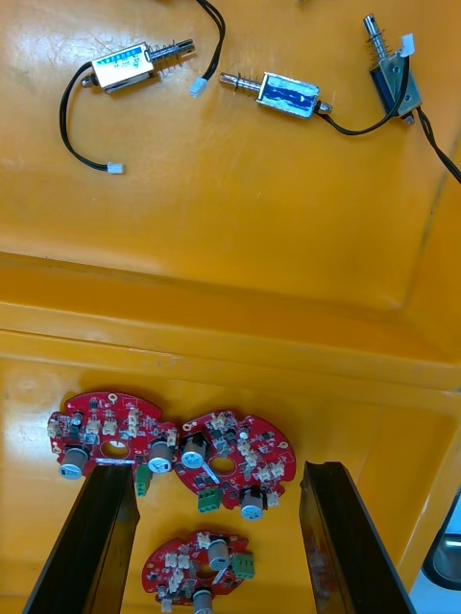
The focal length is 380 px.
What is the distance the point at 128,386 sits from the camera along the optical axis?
0.839 feet

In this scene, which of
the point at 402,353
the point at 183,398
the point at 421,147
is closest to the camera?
the point at 402,353

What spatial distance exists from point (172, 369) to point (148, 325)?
0.025 metres

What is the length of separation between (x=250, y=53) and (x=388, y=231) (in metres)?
0.130

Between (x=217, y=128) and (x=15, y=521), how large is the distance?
0.328 m

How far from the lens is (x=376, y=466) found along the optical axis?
267 mm

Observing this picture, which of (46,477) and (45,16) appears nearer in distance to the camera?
(45,16)

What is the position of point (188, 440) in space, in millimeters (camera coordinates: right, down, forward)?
(-22, 97, 256)

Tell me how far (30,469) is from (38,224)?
0.183m

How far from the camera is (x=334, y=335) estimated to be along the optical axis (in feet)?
0.651

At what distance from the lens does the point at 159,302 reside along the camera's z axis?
0.664 ft

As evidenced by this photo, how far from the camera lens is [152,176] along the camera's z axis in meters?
0.221

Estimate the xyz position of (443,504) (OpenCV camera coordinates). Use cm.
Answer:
(13.0, 12.1, 21.9)

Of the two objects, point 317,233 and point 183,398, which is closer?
point 317,233

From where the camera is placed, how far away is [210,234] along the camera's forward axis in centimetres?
23.2

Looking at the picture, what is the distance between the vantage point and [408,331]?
8.72 inches

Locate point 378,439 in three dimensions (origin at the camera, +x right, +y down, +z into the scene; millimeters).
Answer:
(112, 101, 268)

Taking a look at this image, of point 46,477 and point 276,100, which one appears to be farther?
point 46,477

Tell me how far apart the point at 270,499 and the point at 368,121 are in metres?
0.257

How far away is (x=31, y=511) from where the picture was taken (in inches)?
11.53

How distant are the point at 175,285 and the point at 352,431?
165mm

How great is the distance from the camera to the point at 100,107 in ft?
0.686

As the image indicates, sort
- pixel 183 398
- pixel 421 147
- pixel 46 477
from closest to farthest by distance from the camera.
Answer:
1. pixel 421 147
2. pixel 183 398
3. pixel 46 477
